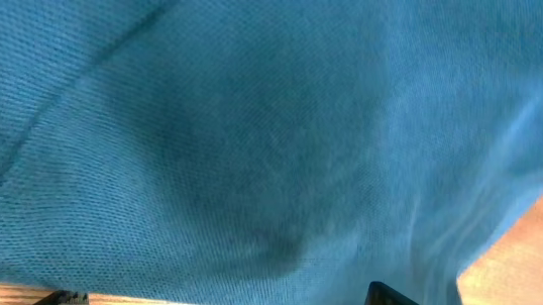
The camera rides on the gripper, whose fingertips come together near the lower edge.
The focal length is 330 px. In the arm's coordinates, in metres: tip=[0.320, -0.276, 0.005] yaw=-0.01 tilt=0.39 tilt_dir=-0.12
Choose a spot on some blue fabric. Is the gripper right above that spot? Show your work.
Blue fabric: pixel (240, 153)
Spot straight below the gripper: (213, 274)
Gap right in the image ≈ 0.010 m
Gap up in the image ≈ 0.039 m
Image right, in the arm's axes = (cos(yaw), sin(yaw)) = (cos(-0.01), sin(-0.01)) = (1.000, -0.010)
Image up, in the arm's axes = (-sin(yaw), cos(yaw)) = (0.010, 1.000)
Move = gap right × image right + gap up × image up = 0.010 × (1.000, -0.010) + 0.039 × (0.010, 1.000) = (0.010, 0.039) m
New position = tip + move = (0.320, -0.276) + (0.010, 0.039) = (0.330, -0.237) m
Distance to move = √(0.010² + 0.039²) = 0.040 m
Lined up (within 0.02 m)? 0.040 ≥ 0.02, so no
